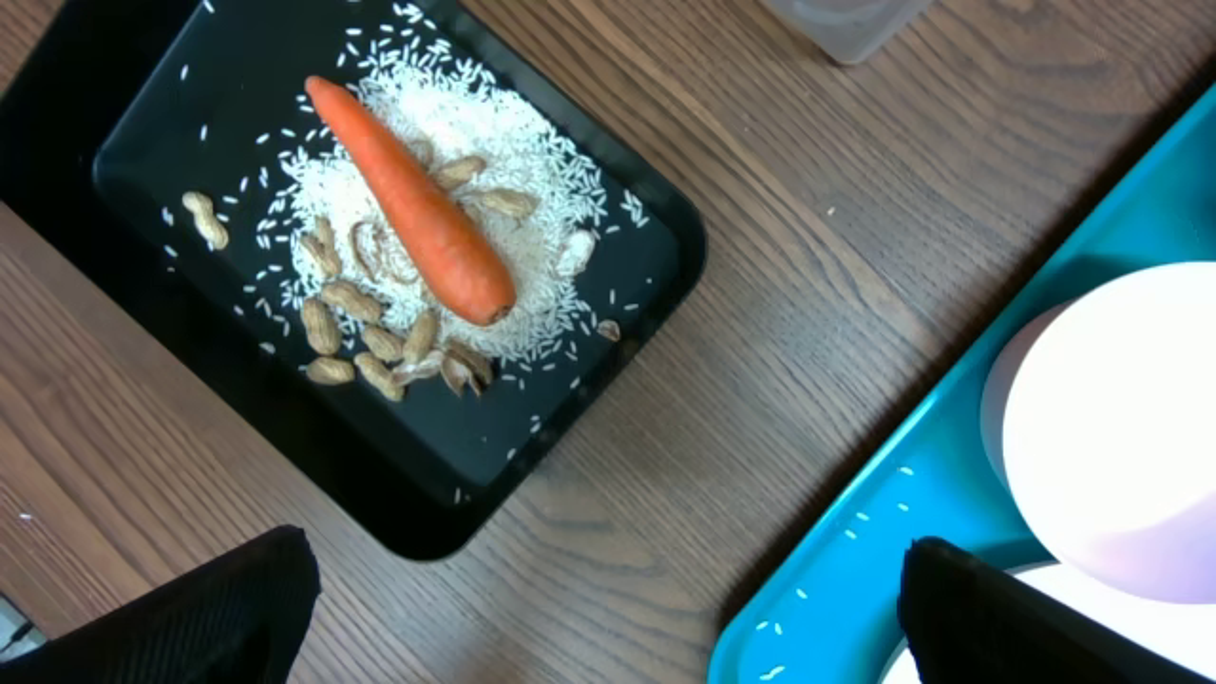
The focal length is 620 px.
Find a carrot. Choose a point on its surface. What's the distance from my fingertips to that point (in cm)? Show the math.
Where the fingertips would meet: pixel (603, 562), depth ≈ 9.5 cm
Carrot: pixel (462, 268), depth ≈ 24.1 cm
Ahead = object depth − fingertip depth = 24.1 − 9.5 = 14.6 cm
Right of the fingertips ≈ -5.7 cm
Down from the fingertips ≈ -6.3 cm
Distance = √(ahead² + right² + down²) = √(14.6² + (-5.7)² + (-6.3)²) = 16.9 cm
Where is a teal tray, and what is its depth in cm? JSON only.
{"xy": [812, 633], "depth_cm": 27.6}
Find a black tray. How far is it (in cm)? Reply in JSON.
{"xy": [390, 456], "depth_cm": 29.1}
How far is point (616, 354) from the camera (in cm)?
27.5
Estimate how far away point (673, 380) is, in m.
0.28
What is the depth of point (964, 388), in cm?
25.7
